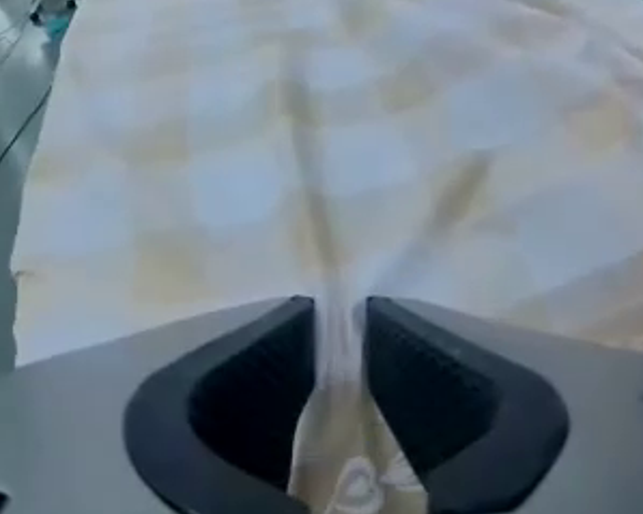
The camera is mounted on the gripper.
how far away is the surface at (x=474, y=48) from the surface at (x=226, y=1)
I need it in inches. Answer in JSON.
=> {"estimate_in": 7.9}
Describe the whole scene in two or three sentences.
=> A gripper with two dark, ridged fingers is pinching a piece of pale fabric. The fabric has a soft checked pattern in white, bluish and tan tones, and it spreads out across most of the view with creases leading away from the grip. A strip of greyish-green surface with a thin dark cable shows along the left side.
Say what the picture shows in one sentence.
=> The picture shows a two-fingered gripper holding a pinched fold of a pale checked cloth.
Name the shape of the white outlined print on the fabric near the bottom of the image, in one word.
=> Heart
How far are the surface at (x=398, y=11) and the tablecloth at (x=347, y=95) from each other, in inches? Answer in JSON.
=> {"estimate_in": 4.5}
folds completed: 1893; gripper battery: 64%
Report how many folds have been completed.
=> 1893 folds have been completed.
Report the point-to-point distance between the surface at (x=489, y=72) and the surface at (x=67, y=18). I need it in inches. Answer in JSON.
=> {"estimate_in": 97.7}
